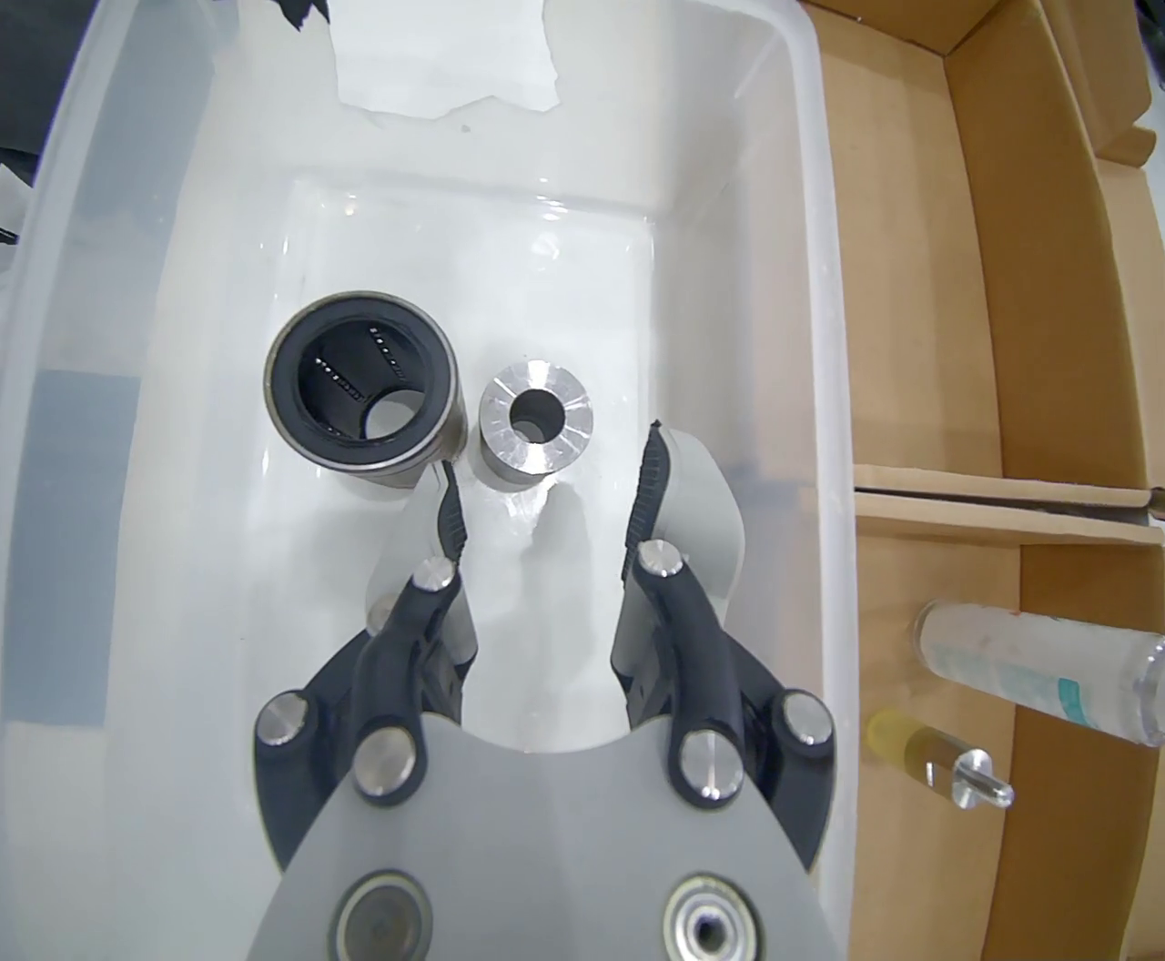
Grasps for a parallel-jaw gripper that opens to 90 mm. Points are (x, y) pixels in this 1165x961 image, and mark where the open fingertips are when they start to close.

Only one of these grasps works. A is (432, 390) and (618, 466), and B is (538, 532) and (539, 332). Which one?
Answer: B

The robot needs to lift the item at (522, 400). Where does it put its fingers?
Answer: [[522, 530], [534, 334]]

